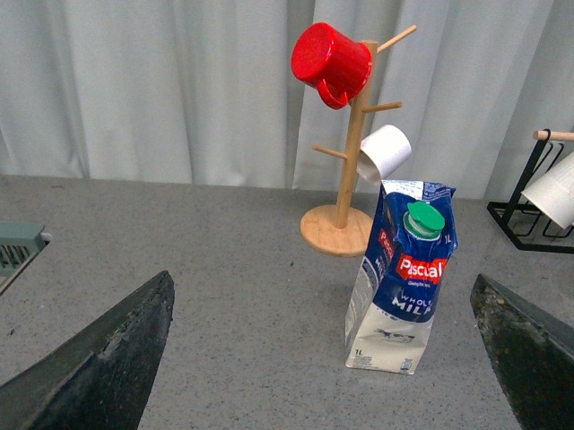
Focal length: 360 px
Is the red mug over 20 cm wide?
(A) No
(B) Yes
(A) No
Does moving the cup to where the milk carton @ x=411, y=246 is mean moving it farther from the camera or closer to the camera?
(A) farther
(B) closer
(B) closer
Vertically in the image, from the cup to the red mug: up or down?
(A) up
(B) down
(A) up
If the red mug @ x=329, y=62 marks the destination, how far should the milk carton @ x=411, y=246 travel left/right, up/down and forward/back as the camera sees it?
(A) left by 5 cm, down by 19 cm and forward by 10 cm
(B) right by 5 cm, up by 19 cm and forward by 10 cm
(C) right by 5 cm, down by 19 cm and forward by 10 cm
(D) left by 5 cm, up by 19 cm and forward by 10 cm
(D) left by 5 cm, up by 19 cm and forward by 10 cm
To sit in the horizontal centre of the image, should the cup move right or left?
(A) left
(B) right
(A) left
